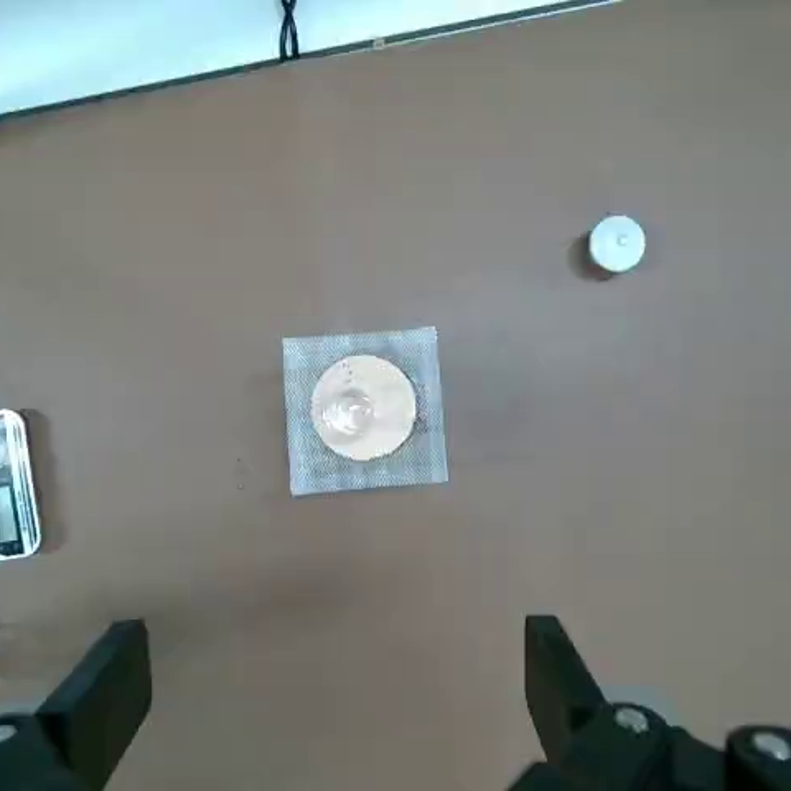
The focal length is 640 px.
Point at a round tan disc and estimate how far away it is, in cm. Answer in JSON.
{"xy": [363, 402], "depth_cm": 50.5}
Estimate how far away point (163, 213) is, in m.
0.648
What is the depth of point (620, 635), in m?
0.622
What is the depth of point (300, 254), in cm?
64.1
